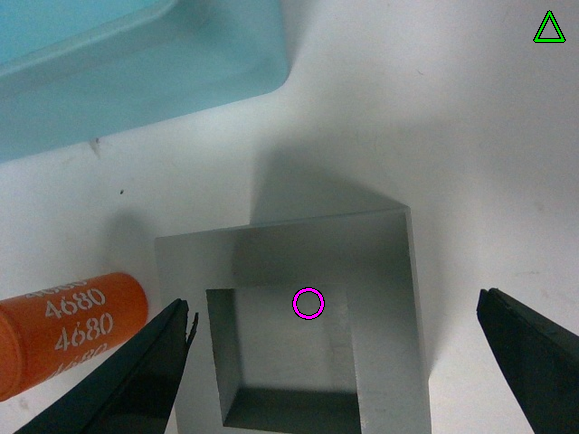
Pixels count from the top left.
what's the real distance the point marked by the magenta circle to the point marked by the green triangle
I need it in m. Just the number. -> 0.158
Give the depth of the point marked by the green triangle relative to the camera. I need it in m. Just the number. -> 0.156
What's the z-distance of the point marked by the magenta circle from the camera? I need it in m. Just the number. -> 0.131
